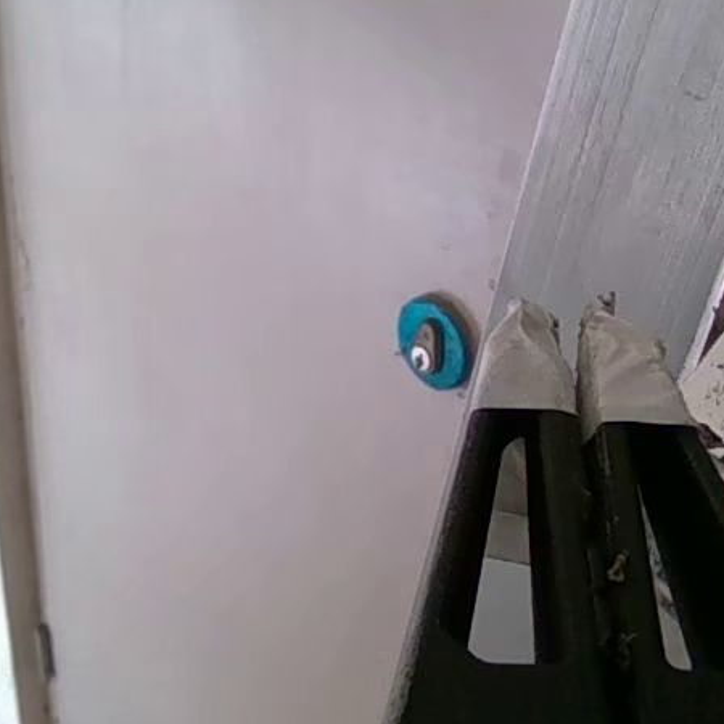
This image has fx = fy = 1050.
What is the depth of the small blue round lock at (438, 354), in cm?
55.7
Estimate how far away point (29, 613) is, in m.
1.17
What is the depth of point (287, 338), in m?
0.65
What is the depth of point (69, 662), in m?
1.14
